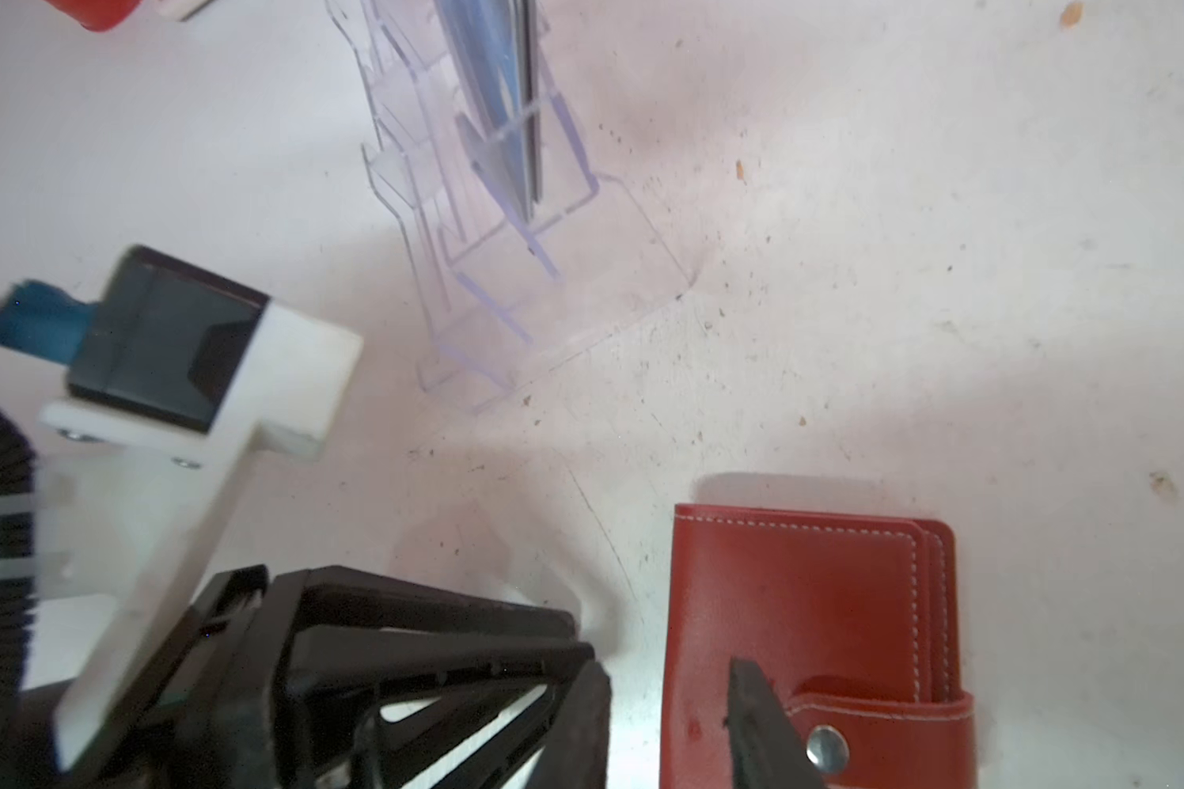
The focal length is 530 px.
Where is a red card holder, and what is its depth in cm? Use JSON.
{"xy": [817, 595], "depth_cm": 14.1}
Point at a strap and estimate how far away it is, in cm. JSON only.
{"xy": [912, 763], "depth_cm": 12.5}
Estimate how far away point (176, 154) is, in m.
0.32
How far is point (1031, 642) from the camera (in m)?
0.14
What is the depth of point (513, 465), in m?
0.20
